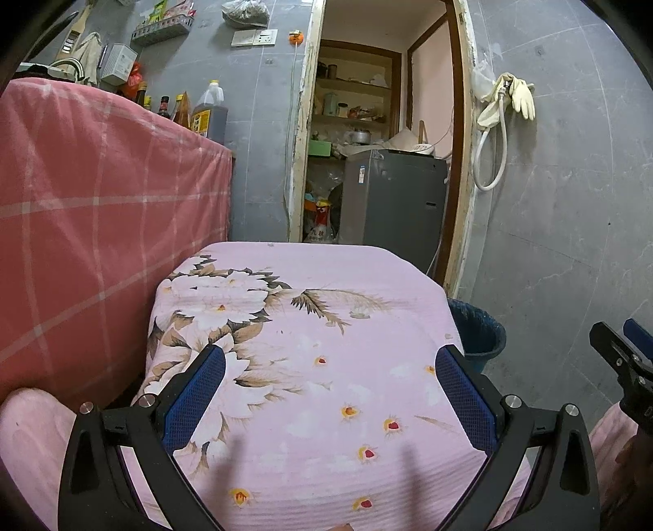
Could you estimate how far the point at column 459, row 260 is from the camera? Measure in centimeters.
Around 100.3 centimeters.
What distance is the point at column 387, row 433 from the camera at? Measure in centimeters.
About 14.1 centimeters from the camera.
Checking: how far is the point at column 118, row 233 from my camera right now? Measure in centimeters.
About 22.0 centimeters from the camera.
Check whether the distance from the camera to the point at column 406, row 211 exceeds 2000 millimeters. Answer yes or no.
no
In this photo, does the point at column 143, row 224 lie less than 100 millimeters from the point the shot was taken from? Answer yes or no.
no
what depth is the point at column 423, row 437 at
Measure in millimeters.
136 millimeters or so.
